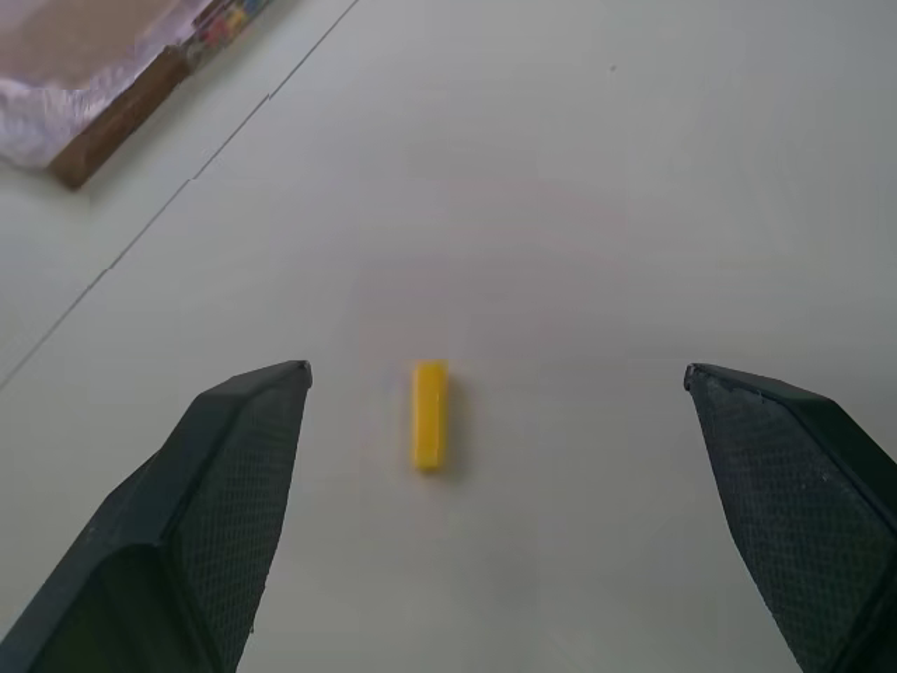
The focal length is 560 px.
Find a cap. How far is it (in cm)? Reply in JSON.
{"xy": [430, 412], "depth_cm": 17.3}
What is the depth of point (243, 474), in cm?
7.1
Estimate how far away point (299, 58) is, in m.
0.27
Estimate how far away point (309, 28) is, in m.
0.28
